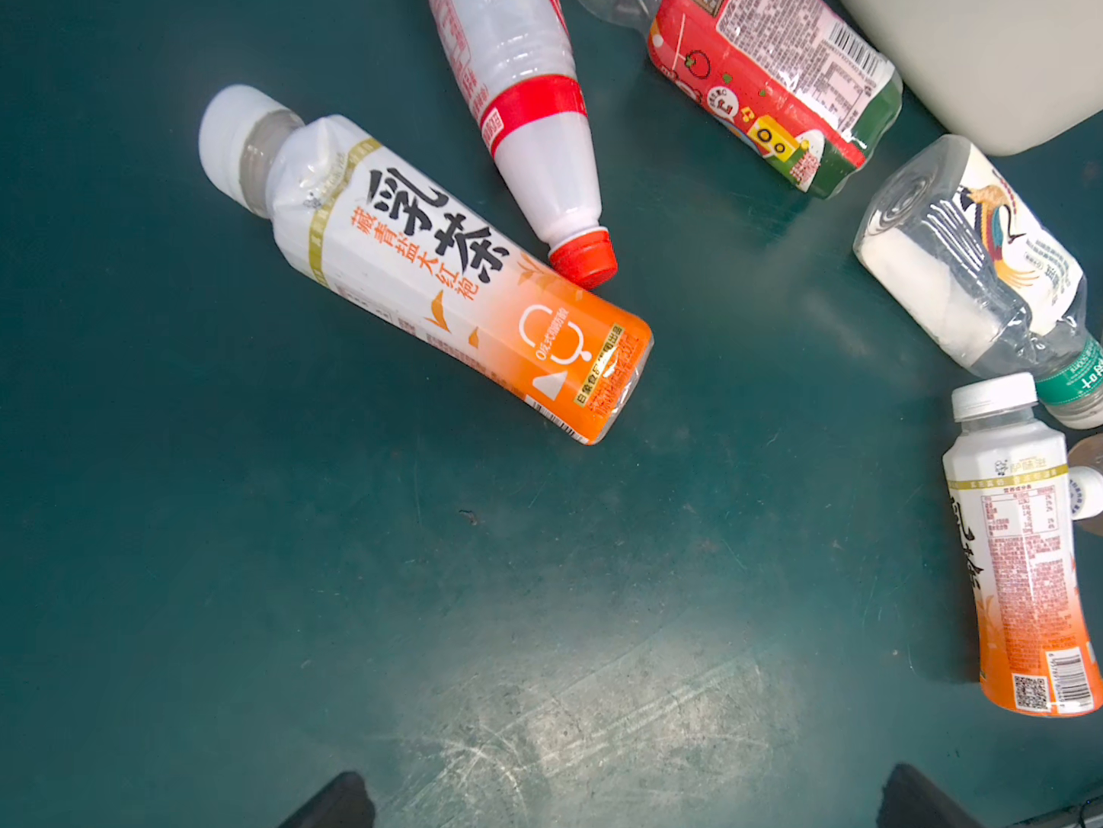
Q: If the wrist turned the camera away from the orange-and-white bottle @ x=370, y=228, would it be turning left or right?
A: Right
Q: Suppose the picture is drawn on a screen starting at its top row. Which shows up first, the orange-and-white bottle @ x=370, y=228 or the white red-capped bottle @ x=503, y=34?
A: The white red-capped bottle
